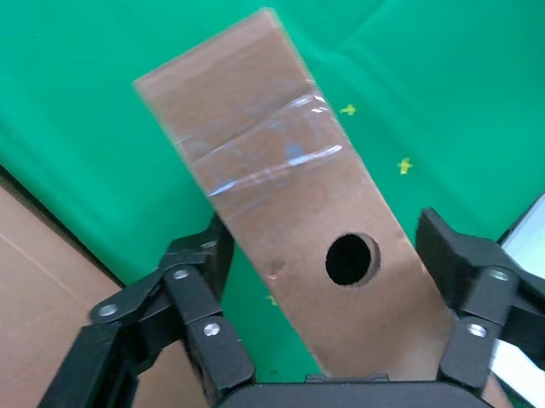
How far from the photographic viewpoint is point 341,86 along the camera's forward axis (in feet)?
1.168

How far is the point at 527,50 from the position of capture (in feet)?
1.197

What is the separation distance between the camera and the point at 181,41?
331 mm

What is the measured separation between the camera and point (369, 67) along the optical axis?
0.356 m

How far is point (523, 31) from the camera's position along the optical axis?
1.190 ft

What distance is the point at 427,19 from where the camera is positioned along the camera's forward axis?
1.160 ft

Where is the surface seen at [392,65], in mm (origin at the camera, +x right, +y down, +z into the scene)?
(118, -137, 357)

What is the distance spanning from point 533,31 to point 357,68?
0.195 metres

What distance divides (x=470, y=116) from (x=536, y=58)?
0.319 ft

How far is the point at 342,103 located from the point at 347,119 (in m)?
0.016

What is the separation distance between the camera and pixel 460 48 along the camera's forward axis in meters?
0.358

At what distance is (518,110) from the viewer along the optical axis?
37.0cm

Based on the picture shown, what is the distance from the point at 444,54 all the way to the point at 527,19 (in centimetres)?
10.0

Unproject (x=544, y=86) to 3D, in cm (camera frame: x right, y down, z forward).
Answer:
(28.9, -12.6, 37.1)

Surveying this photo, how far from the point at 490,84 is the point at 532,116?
6.2 centimetres

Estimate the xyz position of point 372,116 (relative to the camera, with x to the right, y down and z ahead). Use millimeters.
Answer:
(99, -87, 359)

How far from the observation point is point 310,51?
353 mm
